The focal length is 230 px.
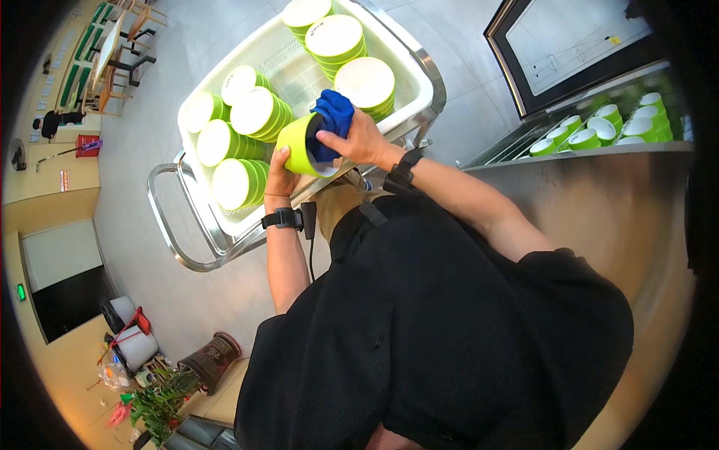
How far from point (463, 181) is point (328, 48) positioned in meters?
0.334

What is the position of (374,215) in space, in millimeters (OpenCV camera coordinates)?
(38, -4, 404)

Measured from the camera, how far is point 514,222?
0.750 ft

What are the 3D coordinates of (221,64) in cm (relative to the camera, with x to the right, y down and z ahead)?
(-32.2, -37.6, 40.6)

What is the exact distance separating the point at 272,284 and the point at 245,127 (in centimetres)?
31.3

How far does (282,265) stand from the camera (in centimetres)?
36.1

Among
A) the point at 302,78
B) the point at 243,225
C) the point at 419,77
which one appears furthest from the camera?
the point at 302,78

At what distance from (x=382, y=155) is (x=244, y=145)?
0.334 metres

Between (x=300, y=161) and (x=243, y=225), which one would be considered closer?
(x=300, y=161)

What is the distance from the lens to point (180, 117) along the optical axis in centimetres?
44.5

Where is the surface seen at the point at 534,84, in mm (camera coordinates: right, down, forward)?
(827, -600, 659)

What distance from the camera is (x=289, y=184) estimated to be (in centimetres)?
39.8

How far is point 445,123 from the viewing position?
1.099 m

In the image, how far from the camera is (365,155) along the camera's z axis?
350mm

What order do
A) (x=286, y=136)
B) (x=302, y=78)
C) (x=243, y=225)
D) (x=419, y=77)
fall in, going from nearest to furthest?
(x=286, y=136)
(x=419, y=77)
(x=243, y=225)
(x=302, y=78)

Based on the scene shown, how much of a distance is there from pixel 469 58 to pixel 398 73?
1.099 metres

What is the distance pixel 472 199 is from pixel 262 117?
40.1 centimetres

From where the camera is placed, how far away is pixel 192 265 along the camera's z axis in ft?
1.877

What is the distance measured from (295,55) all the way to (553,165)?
0.831 metres

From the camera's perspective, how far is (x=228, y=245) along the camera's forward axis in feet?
2.097

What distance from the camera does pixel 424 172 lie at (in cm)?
32.4

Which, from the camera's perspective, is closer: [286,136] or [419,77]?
[286,136]
